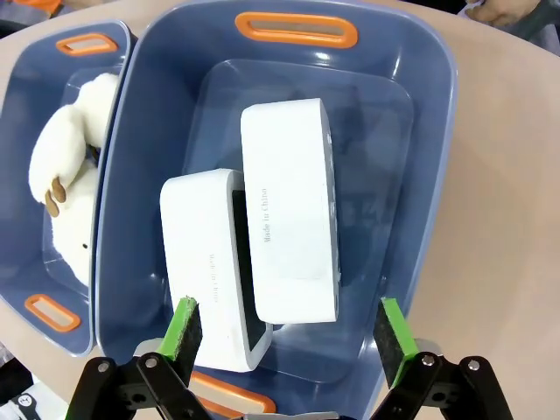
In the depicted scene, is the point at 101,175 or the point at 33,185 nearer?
the point at 101,175

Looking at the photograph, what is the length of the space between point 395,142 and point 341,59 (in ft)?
0.248

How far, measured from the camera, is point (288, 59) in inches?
9.26

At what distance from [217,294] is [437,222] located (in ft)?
0.570

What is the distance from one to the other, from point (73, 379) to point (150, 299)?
0.937 ft

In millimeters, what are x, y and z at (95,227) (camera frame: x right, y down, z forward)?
(-130, 8, 197)

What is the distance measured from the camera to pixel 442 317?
23.3cm

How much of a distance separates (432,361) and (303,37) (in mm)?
202

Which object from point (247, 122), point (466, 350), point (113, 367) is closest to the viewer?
point (113, 367)

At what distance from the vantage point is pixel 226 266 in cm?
18.6

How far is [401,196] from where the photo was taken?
0.731ft

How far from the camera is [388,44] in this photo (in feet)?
0.573

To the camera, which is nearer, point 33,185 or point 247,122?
point 247,122

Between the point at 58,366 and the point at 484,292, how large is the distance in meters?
0.574

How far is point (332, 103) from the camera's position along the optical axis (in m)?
0.236

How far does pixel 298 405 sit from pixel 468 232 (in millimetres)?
191

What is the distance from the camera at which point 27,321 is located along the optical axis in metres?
0.230

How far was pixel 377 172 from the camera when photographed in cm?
23.2

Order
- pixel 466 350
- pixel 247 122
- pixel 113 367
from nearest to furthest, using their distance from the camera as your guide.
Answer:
pixel 113 367 < pixel 247 122 < pixel 466 350

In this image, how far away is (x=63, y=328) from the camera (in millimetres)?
238

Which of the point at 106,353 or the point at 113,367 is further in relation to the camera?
the point at 106,353

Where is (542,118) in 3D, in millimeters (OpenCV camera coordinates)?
(225, -84, 196)

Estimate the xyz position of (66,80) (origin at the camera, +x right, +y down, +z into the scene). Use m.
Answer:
(-0.260, -0.165, 0.297)
